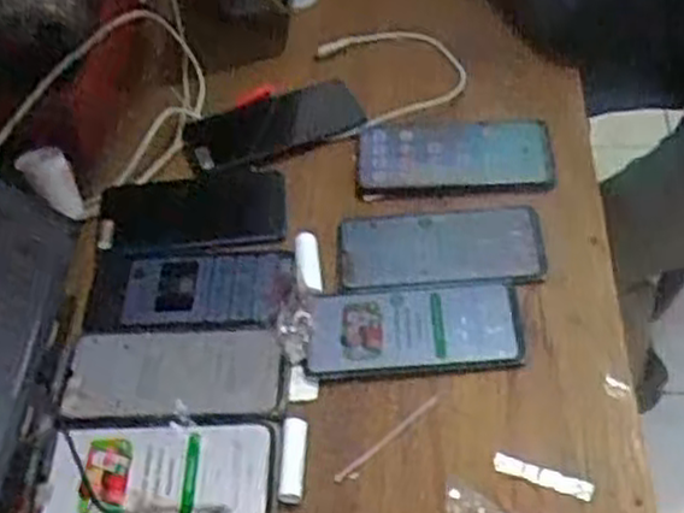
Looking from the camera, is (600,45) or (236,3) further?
(600,45)

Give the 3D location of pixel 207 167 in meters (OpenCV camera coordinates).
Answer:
(-0.118, -0.078, 0.781)

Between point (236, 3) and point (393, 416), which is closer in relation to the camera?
point (393, 416)

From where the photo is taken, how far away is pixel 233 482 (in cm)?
60.0

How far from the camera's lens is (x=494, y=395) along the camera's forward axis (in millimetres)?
634

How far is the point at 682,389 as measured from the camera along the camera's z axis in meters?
1.411

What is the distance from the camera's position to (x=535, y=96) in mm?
931

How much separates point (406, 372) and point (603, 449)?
0.488ft

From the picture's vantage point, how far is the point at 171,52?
0.879 m

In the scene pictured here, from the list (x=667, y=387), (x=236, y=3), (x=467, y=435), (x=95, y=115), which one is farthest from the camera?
(x=667, y=387)

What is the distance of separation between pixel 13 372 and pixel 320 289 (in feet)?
0.761

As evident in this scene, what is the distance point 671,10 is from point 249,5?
0.495 metres

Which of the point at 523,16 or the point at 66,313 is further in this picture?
the point at 523,16

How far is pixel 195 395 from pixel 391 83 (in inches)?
16.16

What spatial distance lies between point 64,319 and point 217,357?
120mm

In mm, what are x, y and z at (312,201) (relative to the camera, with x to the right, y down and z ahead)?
(-25, -46, 746)

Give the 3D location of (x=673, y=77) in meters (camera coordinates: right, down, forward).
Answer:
(0.465, -0.251, 1.220)

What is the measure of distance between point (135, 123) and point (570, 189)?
40.3 centimetres

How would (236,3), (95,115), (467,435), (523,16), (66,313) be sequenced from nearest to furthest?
(467,435), (66,313), (95,115), (236,3), (523,16)

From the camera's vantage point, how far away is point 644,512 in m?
0.565

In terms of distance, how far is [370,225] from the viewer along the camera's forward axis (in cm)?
73.5

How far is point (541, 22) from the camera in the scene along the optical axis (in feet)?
3.668

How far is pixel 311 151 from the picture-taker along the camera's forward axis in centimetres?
80.0
